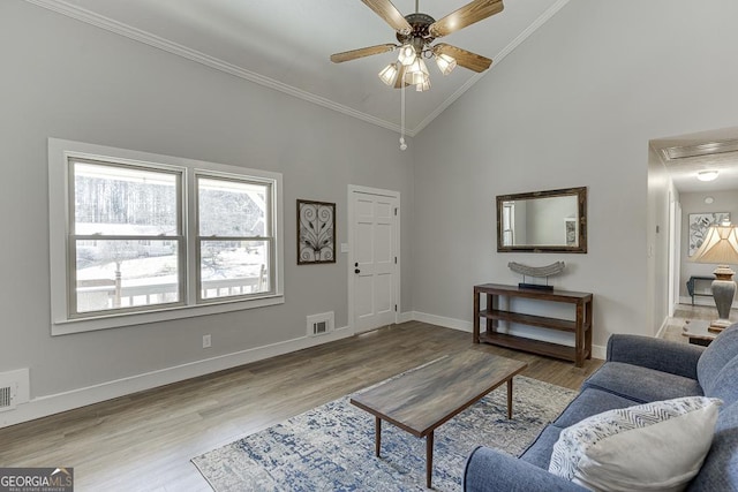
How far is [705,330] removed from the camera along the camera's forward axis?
9.94 feet

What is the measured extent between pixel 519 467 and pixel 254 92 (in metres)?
4.01

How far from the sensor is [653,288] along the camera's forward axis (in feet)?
12.8

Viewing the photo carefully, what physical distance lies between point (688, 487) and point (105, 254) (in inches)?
149

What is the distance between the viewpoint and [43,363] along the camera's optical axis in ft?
8.50

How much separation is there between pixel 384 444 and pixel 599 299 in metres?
3.10

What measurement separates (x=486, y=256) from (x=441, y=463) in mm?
3232

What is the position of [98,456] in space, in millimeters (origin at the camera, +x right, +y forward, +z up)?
(-1702, 2107, -1328)

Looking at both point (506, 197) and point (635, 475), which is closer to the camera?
point (635, 475)

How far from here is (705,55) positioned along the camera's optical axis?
319cm

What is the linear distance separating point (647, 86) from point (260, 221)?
4423mm

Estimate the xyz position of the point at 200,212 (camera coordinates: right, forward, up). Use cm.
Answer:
(-173, 343, 34)

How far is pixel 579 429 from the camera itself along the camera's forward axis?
3.33 ft

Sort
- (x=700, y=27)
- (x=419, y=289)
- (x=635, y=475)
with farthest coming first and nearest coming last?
(x=419, y=289) → (x=700, y=27) → (x=635, y=475)

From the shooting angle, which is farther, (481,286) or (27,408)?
(481,286)

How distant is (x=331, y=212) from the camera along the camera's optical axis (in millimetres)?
4512

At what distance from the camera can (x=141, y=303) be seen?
3.11 m

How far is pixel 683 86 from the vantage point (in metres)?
3.31

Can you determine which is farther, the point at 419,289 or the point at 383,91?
the point at 419,289

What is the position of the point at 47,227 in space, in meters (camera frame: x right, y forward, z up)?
(-2.50, 2.60, 0.14)

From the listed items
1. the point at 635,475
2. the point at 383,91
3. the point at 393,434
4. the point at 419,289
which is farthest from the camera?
the point at 419,289

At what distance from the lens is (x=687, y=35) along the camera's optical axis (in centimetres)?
327

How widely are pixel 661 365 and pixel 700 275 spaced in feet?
21.8
